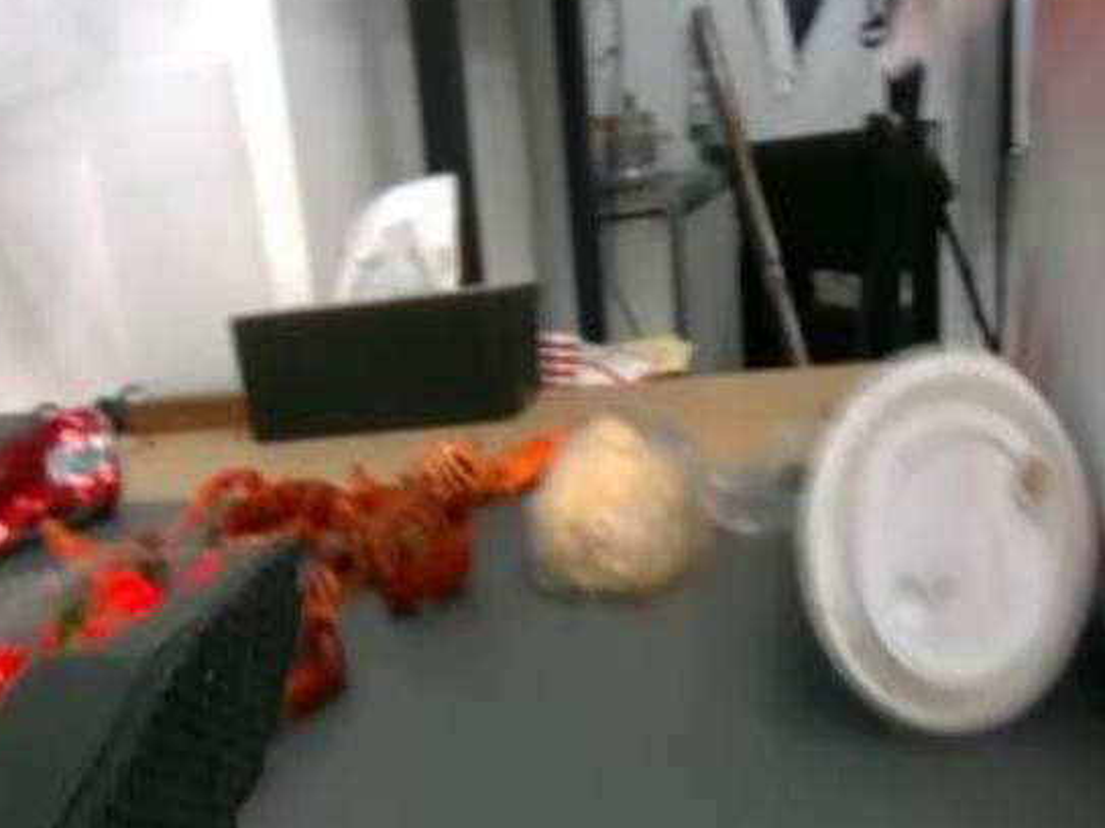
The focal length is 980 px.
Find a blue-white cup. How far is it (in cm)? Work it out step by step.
Location: (945, 534)
Edge pixels: (795, 548), (1098, 533)
Size in the image = √((1098 − 795)² + (548 − 533)²) = 303 px
Actual size ≈ 9.0 cm
Distance = focal length × actual size ÷ size in the image = 980 × 9.0 ÷ 303 = 29.1 cm
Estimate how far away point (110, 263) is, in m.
0.91
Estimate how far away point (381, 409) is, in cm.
77.3
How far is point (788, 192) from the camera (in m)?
2.62
